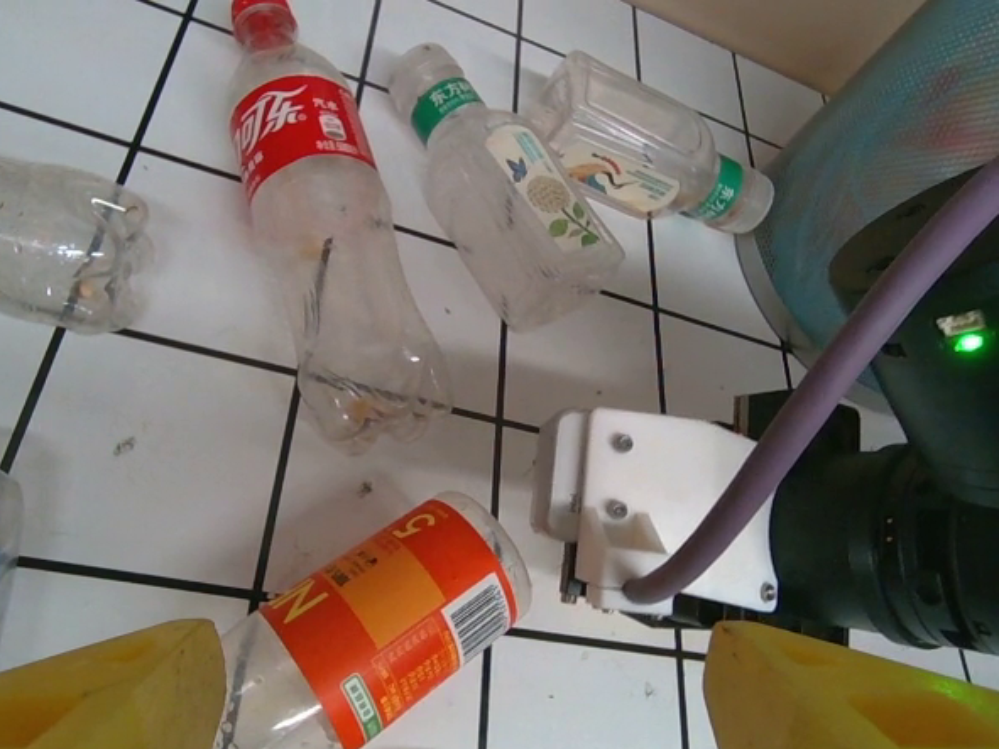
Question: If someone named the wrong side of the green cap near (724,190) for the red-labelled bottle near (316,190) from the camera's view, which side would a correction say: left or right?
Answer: Left

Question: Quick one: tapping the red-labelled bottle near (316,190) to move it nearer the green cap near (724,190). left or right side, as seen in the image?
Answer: Left

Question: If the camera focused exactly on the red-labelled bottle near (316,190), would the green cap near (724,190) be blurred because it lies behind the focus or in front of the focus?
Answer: Behind the focus

